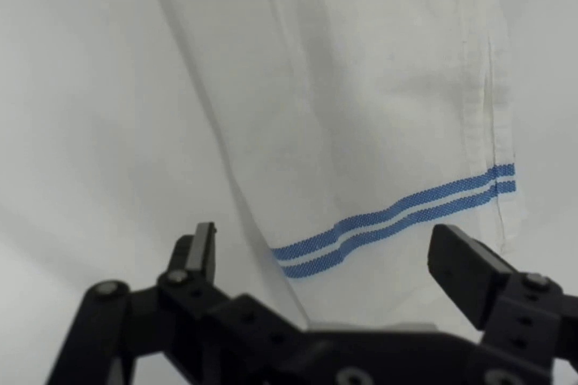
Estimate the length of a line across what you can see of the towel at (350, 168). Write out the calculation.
Real size ≈ 21.7 cm
Endpoints: (230, 168), (514, 168)
Apparent size = 514 - 230 = 284 px
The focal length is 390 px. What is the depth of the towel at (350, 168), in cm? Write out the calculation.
Depth = focal length · real size / apparent size = 390 · 21.7 / 284 = 29.8 cm
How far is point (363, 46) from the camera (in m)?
0.268
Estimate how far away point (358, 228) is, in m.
0.301
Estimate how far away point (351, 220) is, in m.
0.299
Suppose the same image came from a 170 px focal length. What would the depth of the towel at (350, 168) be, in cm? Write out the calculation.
Depth = focal length · real size / apparent size = 170 · 21.7 / 284 = 13.0 cm
